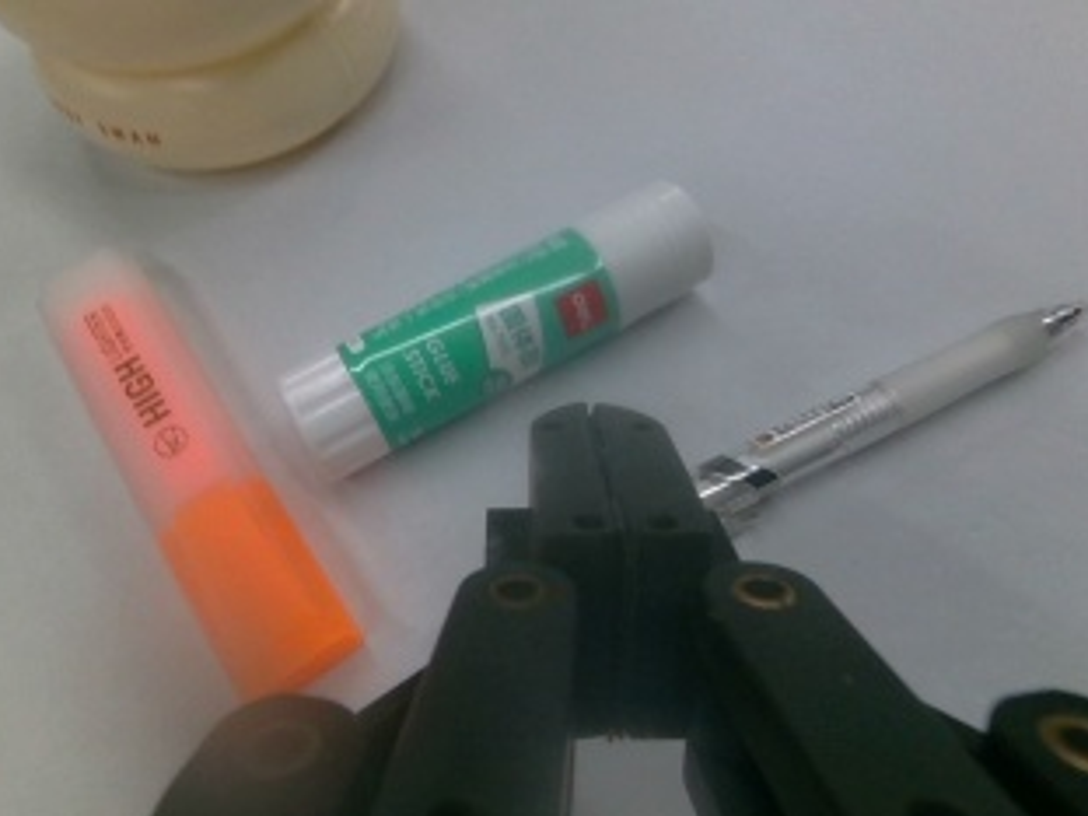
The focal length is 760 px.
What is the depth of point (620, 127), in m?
0.21
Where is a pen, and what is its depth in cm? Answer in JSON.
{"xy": [743, 478], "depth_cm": 15.2}
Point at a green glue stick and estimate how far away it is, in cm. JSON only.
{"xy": [568, 292], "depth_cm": 15.6}
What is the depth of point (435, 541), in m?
0.16
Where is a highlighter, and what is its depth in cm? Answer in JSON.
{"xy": [250, 572], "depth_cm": 14.2}
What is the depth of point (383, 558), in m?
0.16
